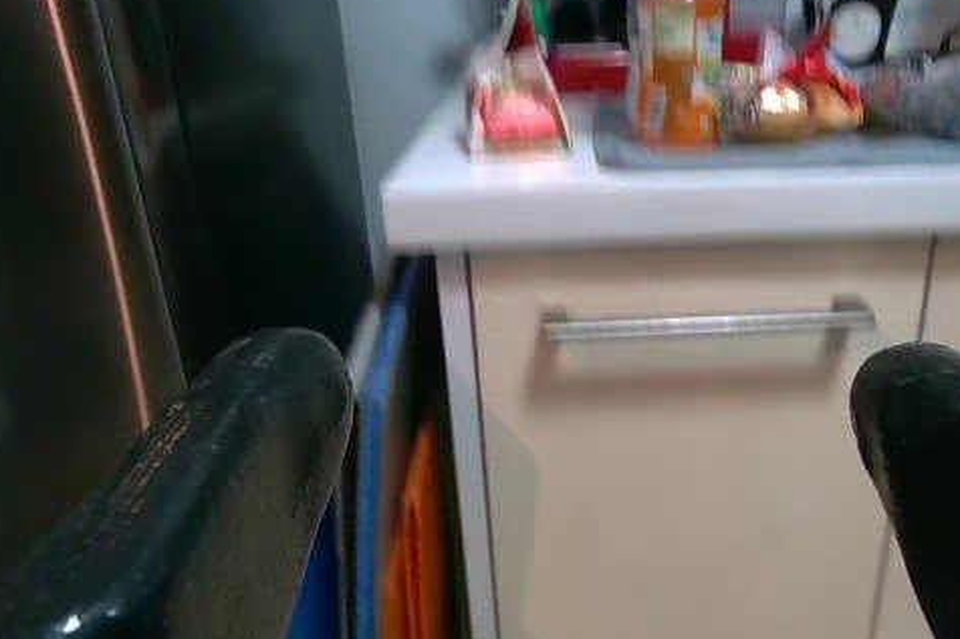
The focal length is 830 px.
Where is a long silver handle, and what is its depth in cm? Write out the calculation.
Pixel: (850, 313)
Endpoints: (543, 327), (873, 313)
Span in the image = √((873 - 543)² + (327 - 313)²) = 330 px
Real span ≈ 21.2 cm
Depth = focal length · real span / span in the image = 830 · 21.2 / 330 = 53.3 cm
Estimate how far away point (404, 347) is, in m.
0.502
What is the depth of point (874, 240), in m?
0.512
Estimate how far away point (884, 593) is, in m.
0.638
